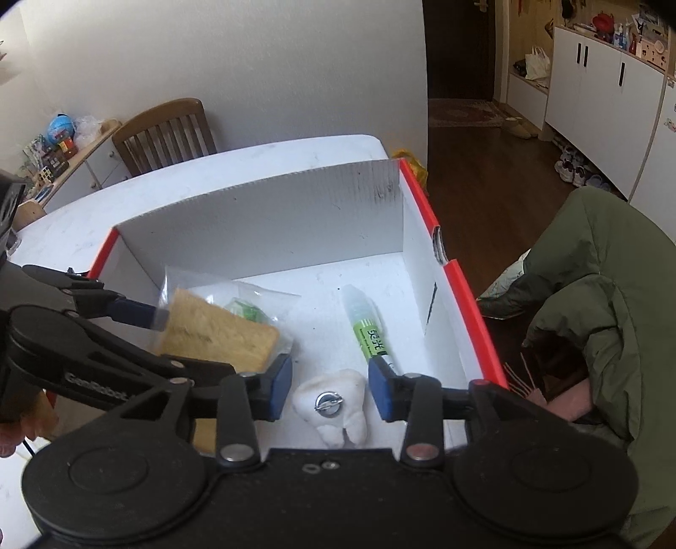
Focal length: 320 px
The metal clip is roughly 2 centimeters across.
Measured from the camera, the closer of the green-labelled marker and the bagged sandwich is the bagged sandwich.
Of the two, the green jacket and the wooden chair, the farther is the wooden chair.
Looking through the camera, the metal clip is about 21 centimeters away.
